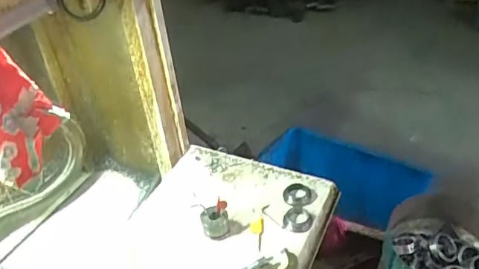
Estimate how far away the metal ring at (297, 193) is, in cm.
89.3
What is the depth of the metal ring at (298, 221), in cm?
84.8
